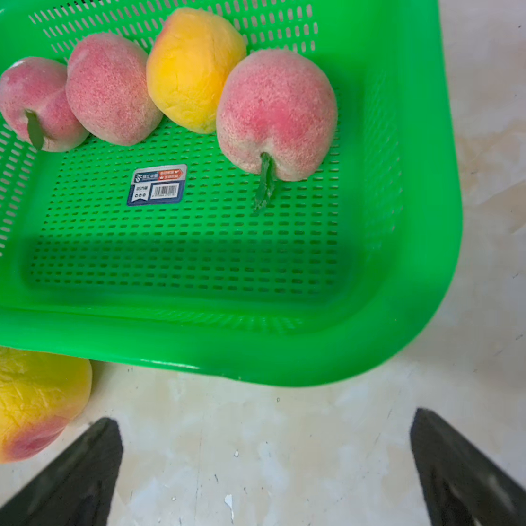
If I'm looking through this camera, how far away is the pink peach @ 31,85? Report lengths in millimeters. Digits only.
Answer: 269
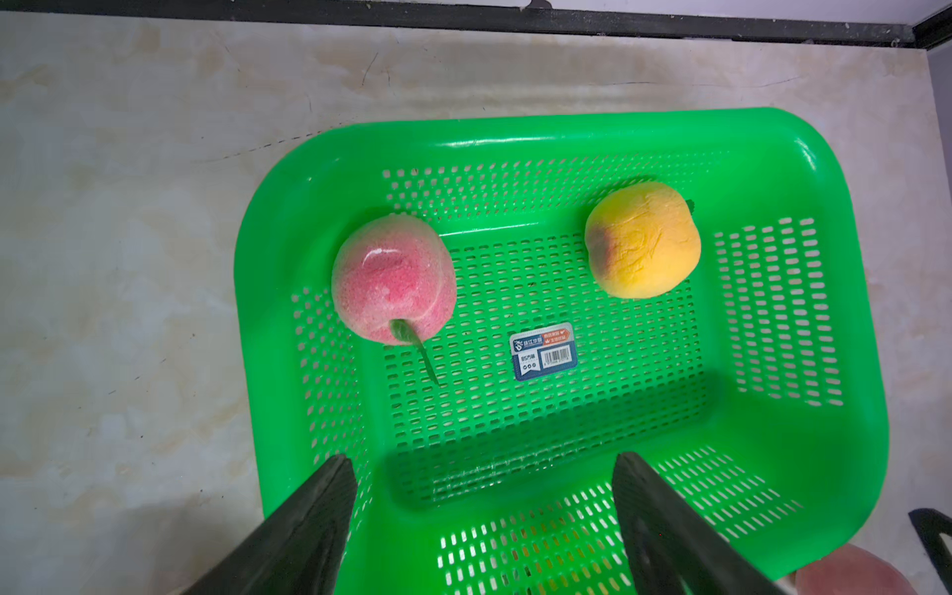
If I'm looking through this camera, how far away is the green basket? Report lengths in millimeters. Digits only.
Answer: 298
